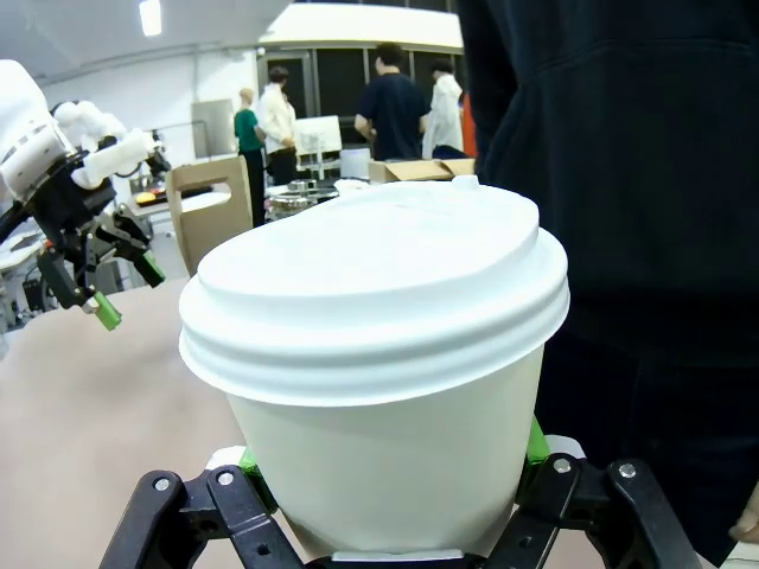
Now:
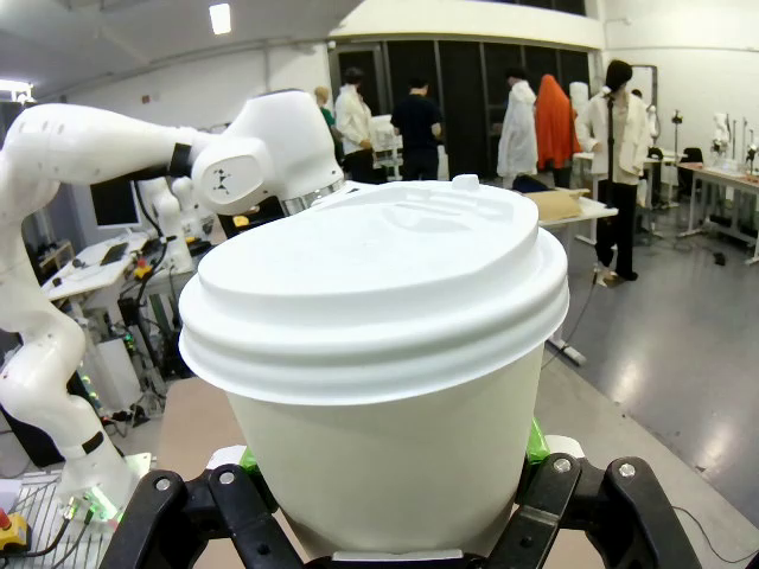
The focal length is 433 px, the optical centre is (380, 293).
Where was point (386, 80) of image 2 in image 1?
[313, 86]
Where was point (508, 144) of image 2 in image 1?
[432, 137]
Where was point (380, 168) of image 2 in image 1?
[304, 171]
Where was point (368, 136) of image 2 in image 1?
[291, 135]
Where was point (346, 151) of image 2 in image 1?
[269, 150]
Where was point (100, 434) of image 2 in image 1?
out of view
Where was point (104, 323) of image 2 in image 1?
[12, 310]
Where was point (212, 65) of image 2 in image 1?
[142, 70]
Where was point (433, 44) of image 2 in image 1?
[362, 52]
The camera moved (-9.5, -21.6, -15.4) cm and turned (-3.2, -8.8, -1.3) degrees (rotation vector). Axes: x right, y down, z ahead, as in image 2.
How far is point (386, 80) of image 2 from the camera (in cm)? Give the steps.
Match in image 1: (313, 86)
Lens distortion: too large to triangulate
Depth: about 589.8 cm
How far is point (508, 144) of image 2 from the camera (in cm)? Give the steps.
Match in image 1: (432, 137)
Lens distortion: too large to triangulate
Depth: about 354.2 cm
